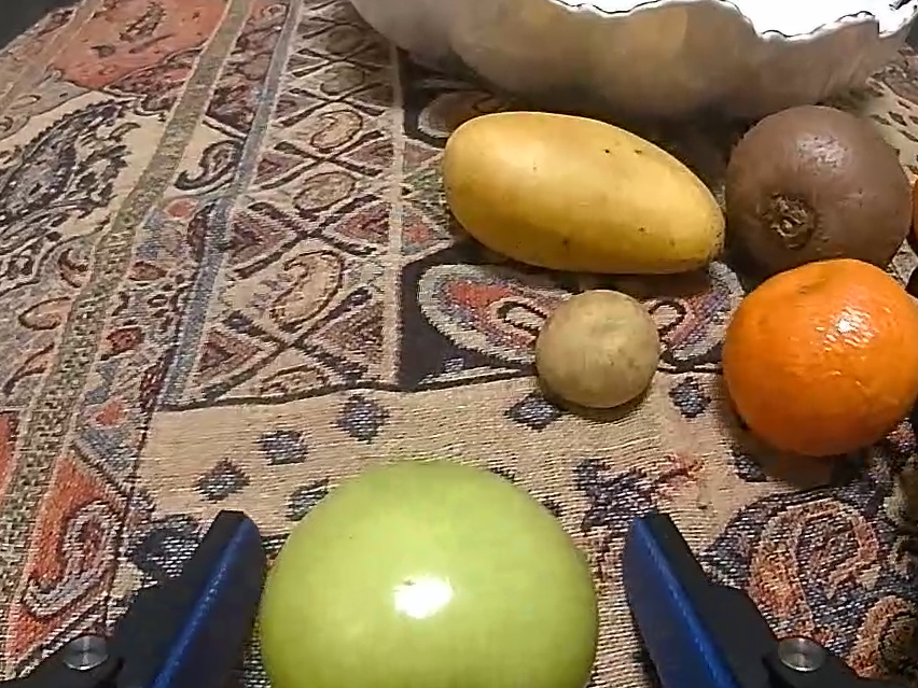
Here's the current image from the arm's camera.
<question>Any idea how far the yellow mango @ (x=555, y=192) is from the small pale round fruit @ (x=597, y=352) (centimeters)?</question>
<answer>4.5 centimeters</answer>
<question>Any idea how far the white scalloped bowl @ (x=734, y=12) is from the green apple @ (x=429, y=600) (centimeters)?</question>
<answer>16.7 centimeters</answer>
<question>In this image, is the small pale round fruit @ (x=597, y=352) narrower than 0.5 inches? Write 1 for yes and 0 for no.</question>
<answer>0</answer>
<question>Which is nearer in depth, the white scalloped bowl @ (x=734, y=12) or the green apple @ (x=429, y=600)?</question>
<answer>The green apple, it seems.</answer>
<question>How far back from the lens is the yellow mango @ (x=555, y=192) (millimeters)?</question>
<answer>Roughly 155 millimeters.</answer>
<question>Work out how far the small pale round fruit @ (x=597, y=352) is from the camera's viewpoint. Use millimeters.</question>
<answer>About 133 millimeters.</answer>
